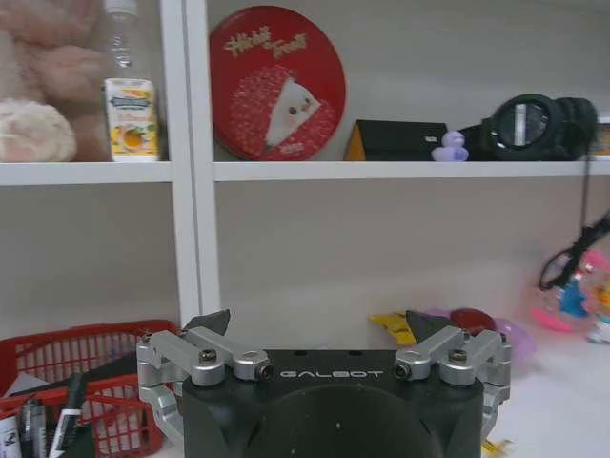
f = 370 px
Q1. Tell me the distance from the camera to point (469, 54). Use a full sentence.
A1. The distance from the camera to point (469, 54) is 70.8 centimeters.

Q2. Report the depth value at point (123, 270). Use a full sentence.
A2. By my estimate, point (123, 270) is 55.4 centimeters from the camera.

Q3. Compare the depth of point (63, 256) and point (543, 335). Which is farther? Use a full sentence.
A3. Comparing how far point (63, 256) and point (543, 335) are from the camera, the farther is point (543, 335).

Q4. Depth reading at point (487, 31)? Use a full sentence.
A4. Along the camera's viewing axis, point (487, 31) is 71.4 centimeters out.

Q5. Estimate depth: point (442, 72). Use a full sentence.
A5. Measured from the camera, point (442, 72) is 69.4 centimeters away.

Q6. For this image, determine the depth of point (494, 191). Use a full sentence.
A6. The camera sees point (494, 191) at a depth of 77.2 centimeters.

